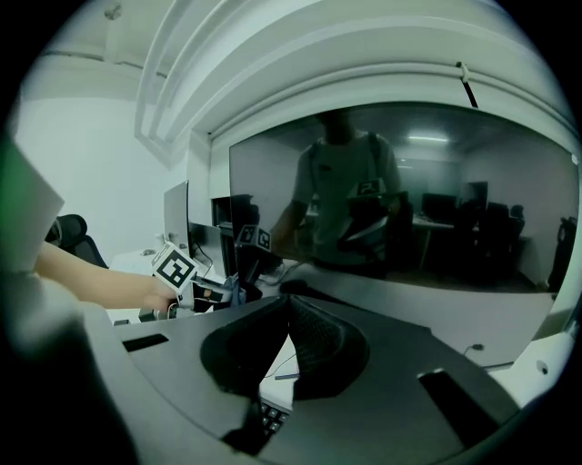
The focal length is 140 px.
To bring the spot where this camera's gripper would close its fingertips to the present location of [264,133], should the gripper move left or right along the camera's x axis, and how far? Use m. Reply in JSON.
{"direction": "left", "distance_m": 0.032}

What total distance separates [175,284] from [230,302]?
0.411ft

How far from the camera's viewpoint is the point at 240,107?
72.1 centimetres

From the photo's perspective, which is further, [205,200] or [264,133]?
[205,200]

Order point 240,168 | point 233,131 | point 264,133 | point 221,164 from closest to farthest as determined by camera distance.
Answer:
1. point 264,133
2. point 240,168
3. point 233,131
4. point 221,164

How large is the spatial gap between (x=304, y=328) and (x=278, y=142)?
0.214 metres

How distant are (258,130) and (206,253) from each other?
79.2 centimetres

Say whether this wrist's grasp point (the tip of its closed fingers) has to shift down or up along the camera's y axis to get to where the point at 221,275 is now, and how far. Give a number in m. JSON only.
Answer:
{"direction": "down", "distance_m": 0.161}

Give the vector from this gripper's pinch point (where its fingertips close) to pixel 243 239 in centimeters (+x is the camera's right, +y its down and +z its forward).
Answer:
(-8.1, -3.7, 14.4)

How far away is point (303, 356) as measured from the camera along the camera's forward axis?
0.082 m

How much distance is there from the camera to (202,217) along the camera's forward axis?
44.71 inches

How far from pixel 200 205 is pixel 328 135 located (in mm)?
1297

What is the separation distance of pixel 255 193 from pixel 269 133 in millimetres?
95

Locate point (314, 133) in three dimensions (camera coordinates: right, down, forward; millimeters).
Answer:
(29, -116, 143)

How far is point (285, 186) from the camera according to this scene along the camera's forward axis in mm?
180

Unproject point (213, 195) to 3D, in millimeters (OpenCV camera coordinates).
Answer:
(-683, -312, 1111)

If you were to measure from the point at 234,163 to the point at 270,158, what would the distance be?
0.090 meters

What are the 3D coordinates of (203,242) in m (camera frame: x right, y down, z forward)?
(-0.449, 0.059, 0.641)

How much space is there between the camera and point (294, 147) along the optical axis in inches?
6.34

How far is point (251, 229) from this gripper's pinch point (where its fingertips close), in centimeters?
15.1

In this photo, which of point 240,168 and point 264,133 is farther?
point 240,168

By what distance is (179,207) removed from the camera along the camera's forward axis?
22.50 inches

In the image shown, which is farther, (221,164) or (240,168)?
(221,164)

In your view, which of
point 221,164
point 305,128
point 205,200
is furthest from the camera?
point 205,200

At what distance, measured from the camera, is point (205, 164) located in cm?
107.1

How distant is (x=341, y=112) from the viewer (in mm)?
118

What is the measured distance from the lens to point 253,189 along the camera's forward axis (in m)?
0.214
